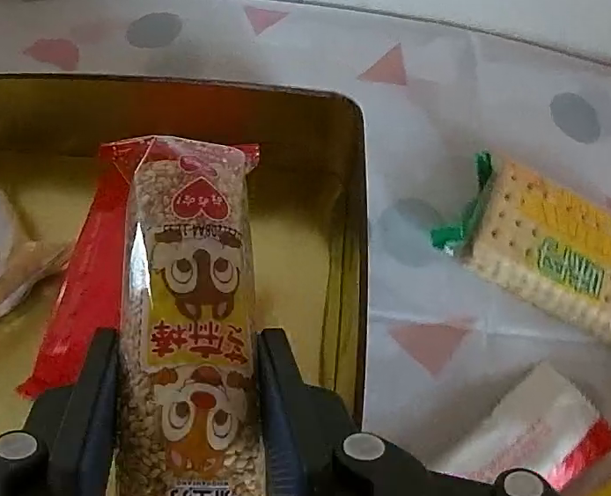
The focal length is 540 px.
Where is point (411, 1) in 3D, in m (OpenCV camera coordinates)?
(0.064, -0.133, 0.276)

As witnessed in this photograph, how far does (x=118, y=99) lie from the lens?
0.194 m

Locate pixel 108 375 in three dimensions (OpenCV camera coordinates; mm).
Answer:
(-37, 26, 98)

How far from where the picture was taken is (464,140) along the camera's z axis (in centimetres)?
24.1

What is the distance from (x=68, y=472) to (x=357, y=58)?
23.9 cm

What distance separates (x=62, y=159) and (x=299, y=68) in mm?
122

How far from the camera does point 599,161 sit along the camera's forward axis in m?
0.239

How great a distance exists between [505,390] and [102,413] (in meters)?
0.155

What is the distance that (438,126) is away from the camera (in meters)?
0.244

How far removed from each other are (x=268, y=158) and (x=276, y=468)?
14.8 cm

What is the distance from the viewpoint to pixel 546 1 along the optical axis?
25.8cm

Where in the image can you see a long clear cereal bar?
[190,315]

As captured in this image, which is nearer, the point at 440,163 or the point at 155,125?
the point at 155,125

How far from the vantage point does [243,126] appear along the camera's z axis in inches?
7.93

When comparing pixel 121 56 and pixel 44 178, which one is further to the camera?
pixel 121 56

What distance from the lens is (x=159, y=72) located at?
0.832 ft

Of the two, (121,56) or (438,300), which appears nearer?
(438,300)

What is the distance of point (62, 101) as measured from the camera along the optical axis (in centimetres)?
19.6
